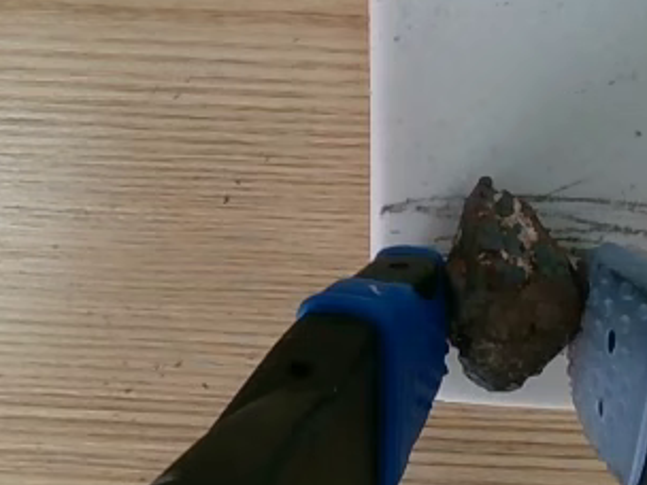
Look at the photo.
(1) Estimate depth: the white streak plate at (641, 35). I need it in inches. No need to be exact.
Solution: Around 4 inches.
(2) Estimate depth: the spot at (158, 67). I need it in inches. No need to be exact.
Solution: Around 5 inches.
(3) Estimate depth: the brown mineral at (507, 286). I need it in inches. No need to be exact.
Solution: Around 5 inches.
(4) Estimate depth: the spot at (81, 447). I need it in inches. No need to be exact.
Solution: Around 6 inches.
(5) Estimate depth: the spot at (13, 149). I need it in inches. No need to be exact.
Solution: Around 5 inches.
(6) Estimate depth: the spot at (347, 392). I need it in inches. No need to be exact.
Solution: Around 4 inches.
